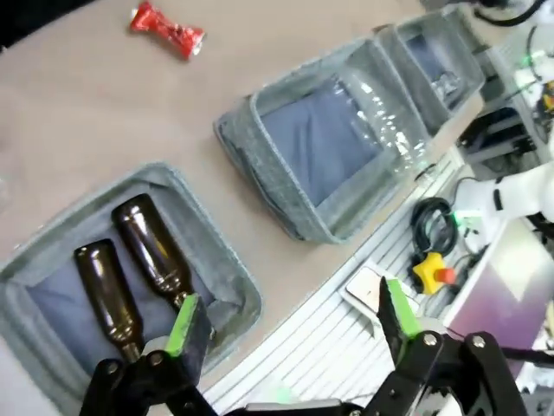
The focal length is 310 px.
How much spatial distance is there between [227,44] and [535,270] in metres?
1.151

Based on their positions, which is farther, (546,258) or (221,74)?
(546,258)

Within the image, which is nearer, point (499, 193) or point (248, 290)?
point (248, 290)

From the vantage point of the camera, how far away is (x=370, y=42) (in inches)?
17.33

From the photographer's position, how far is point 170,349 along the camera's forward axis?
103 mm

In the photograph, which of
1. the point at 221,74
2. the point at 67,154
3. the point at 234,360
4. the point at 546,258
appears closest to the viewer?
the point at 67,154

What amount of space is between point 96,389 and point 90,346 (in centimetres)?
32.3

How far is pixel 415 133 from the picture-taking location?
49.8 centimetres

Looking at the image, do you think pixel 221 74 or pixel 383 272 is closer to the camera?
pixel 221 74

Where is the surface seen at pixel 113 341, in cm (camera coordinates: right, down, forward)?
(-18.8, 14.7, 30.6)

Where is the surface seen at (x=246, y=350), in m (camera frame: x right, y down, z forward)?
(-0.044, 0.192, 0.409)

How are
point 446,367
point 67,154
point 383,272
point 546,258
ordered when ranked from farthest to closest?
point 546,258, point 383,272, point 67,154, point 446,367

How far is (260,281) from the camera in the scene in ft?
1.418

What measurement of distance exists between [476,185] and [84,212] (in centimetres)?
89.4

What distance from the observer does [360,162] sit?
1.694 ft

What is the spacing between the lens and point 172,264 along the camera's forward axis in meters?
0.340

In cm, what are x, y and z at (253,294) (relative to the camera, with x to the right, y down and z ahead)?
(-2.9, 9.8, 37.1)

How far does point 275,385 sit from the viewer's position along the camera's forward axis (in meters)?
0.549

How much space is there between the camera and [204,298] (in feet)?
1.284

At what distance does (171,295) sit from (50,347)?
0.600 ft

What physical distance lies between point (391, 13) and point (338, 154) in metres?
0.470

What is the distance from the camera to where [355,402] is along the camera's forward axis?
2.012 ft

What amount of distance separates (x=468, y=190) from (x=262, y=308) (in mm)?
719
